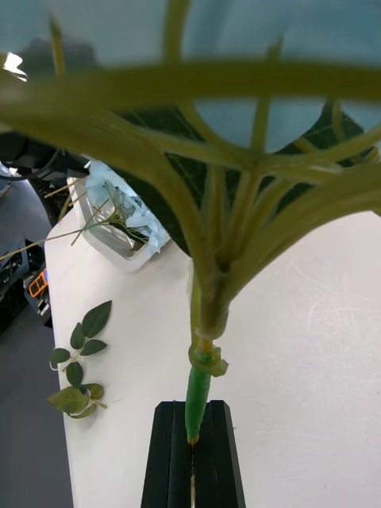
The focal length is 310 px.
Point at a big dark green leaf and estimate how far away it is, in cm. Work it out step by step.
Location: (95, 320)
Edges: (83, 332), (111, 304)
Span in pixels = sqrt((111 - 83)^2 + (332 - 304)^2) = 40 px
Physical span: about 7.0 cm
Depth = focal length * physical span / span in pixels = 310 * 7.0 / 40 = 54.2 cm
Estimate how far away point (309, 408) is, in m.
0.317
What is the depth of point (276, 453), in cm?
31.4
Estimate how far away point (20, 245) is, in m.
2.564
